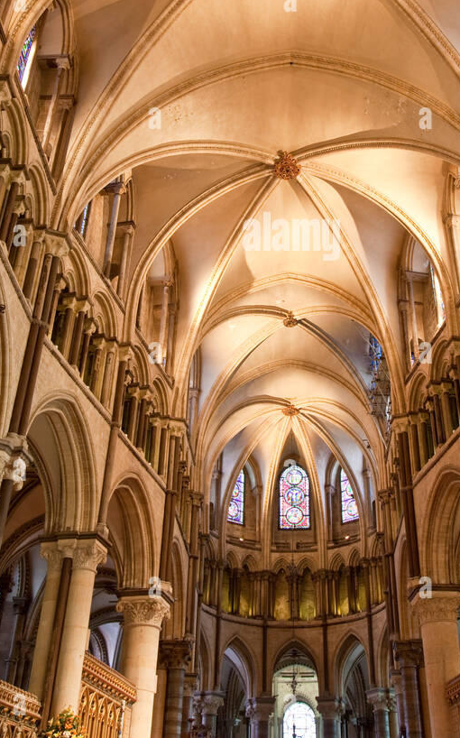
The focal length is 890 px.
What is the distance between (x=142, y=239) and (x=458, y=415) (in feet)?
28.0

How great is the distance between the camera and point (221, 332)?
94.8 feet

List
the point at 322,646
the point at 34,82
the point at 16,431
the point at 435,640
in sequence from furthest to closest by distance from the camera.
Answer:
the point at 322,646 > the point at 435,640 > the point at 34,82 > the point at 16,431

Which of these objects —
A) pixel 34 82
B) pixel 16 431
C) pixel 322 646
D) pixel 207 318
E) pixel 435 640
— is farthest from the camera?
pixel 322 646

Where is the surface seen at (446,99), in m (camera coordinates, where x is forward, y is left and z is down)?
(17.81, -4.47, -5.57)

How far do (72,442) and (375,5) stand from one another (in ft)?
34.8

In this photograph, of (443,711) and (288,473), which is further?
(288,473)

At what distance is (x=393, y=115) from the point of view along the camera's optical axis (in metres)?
19.5

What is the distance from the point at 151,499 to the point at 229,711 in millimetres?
18464

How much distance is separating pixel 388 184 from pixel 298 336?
947 centimetres

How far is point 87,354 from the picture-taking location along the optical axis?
1794 cm

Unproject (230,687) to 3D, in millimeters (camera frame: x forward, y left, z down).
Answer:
(36426, -76, 12357)

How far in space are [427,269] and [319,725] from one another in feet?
60.9

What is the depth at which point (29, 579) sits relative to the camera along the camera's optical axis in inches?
1050

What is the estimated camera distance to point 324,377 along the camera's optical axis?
3182 cm

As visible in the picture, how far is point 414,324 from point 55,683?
13.0m

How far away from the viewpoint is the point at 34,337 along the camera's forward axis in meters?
14.7

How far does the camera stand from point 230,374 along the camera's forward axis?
96.7ft

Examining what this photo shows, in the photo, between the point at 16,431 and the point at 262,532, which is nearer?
the point at 16,431

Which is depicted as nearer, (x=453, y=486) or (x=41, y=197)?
(x=41, y=197)

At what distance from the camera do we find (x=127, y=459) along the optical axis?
19.5m

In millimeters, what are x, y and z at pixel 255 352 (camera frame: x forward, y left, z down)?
(30437, -883, -587)

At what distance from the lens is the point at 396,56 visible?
59.5 feet
